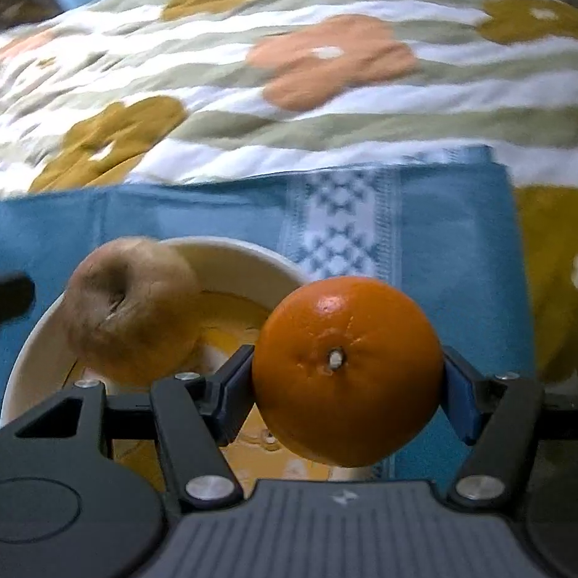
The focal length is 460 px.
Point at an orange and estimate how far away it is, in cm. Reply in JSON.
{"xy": [349, 355], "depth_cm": 11.2}
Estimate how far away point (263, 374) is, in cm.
11.8
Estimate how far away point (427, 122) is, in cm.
61.4
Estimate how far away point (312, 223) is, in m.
0.290
